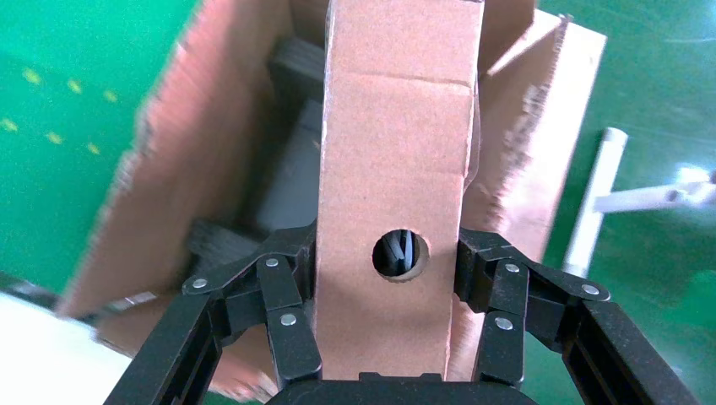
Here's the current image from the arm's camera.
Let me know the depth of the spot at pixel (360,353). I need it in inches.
5.3
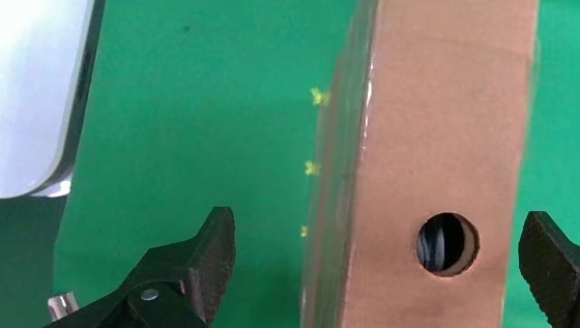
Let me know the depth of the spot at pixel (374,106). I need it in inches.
5.4
